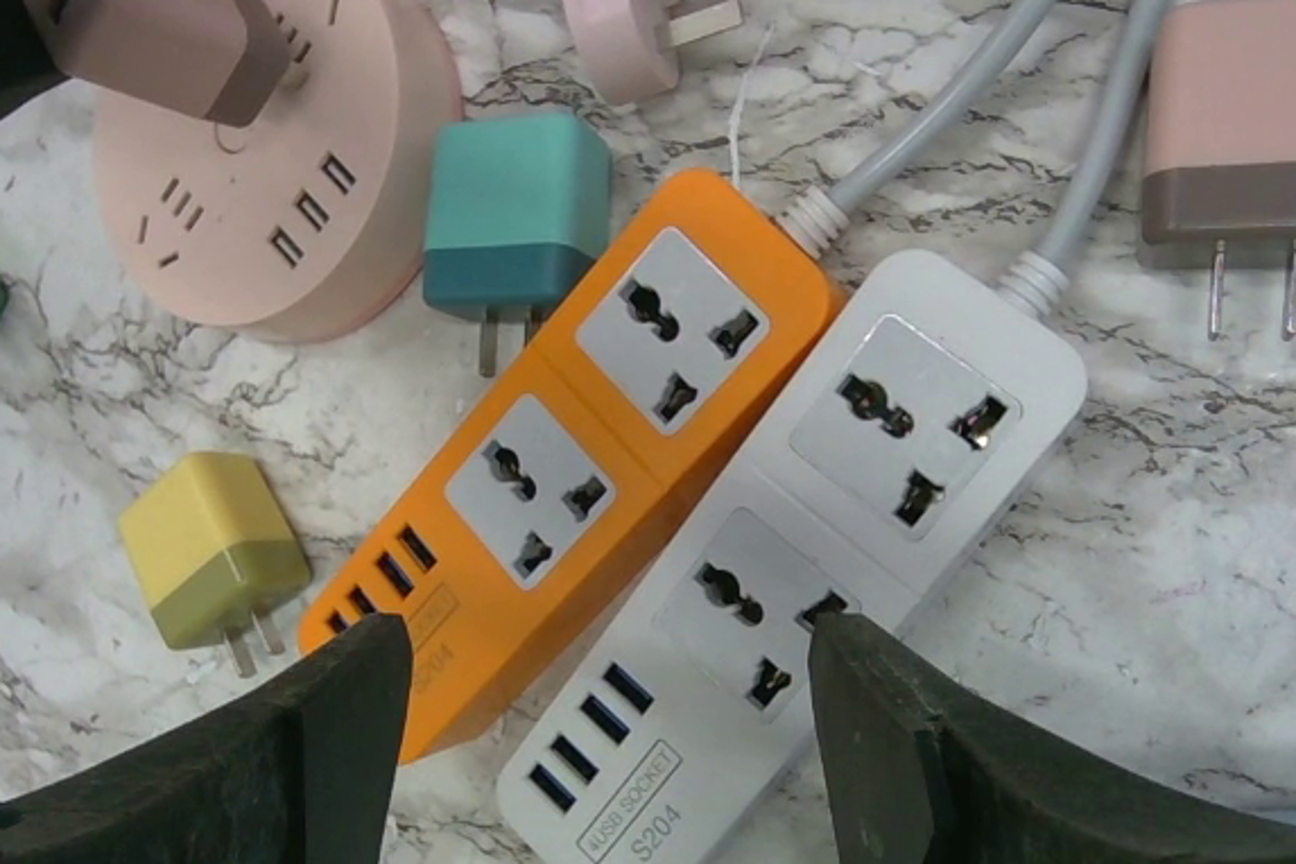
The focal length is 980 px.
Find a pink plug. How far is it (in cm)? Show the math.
Position in the image: (154, 32)
Edge pixels: (48, 45), (286, 45)
Size in the image = 286 - 48 = 238 px
Actual size ≈ 4.8 cm
Depth = focal length · actual size / size in the image = 980 · 4.8 / 238 = 19.8 cm
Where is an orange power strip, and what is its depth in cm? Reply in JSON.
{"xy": [573, 451], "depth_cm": 22.1}
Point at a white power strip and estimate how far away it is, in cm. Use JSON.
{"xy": [799, 553], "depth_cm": 20.2}
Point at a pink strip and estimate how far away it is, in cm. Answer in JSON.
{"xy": [268, 191], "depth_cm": 25.6}
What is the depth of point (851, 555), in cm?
19.8
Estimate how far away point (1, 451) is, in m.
0.341
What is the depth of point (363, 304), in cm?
26.6
